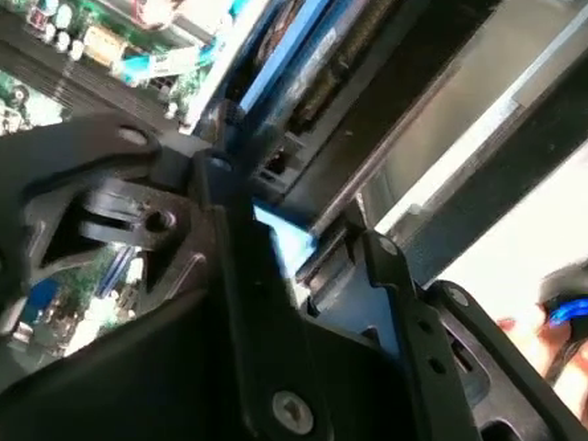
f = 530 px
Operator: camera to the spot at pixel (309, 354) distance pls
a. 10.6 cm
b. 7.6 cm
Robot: b.
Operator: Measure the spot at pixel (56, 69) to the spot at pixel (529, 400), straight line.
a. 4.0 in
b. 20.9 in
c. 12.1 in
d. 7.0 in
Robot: c.
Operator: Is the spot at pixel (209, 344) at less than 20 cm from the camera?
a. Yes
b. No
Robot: a.
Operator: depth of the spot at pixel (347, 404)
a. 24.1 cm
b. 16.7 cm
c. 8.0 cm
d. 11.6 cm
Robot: c.
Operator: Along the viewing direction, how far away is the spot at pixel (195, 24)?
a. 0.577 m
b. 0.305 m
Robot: b.
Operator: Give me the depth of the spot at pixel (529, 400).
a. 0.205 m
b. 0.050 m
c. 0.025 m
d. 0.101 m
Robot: d.
